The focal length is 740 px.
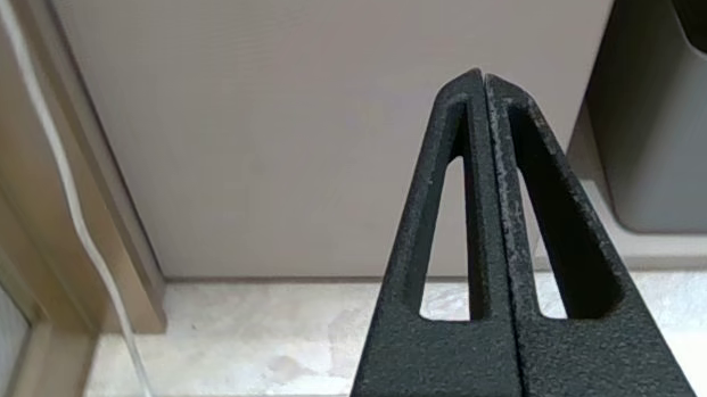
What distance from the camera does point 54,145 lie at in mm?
541

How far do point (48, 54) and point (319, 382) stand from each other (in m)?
0.44

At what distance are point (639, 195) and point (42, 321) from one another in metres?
0.62

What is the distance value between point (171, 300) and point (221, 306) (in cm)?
6.0

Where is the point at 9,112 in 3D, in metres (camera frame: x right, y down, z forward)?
(-0.255, -0.066, 0.576)

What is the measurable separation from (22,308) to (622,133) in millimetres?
636

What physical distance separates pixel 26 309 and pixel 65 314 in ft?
0.16

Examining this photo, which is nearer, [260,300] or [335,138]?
[335,138]

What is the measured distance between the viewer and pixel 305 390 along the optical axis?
811 mm

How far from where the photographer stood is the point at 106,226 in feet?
2.32

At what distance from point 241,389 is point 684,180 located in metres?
0.52

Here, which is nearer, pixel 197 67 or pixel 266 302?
pixel 197 67

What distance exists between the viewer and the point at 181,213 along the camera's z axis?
76.6cm

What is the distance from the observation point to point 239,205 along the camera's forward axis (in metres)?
0.75

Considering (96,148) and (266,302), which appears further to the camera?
(266,302)

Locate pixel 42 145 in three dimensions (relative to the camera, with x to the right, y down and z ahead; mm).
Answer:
(-243, -44, 607)

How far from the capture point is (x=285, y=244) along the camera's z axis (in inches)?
31.84

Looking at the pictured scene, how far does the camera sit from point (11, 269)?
67.8 cm

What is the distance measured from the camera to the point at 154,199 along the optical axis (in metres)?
0.75

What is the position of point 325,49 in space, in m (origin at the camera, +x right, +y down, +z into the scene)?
(-0.022, -0.115, 0.571)

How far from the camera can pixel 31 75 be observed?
19.28 inches
